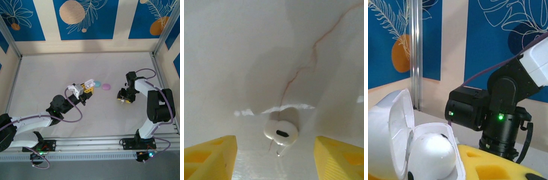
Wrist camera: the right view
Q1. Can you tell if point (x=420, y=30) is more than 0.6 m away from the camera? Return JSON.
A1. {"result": true}

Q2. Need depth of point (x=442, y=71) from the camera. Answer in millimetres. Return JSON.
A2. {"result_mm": 813}

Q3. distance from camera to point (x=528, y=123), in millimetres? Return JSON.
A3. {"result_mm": 322}

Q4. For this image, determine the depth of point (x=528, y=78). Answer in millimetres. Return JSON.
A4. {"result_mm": 284}

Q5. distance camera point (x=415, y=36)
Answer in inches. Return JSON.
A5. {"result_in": 32}

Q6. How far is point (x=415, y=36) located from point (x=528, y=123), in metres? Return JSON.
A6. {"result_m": 0.63}

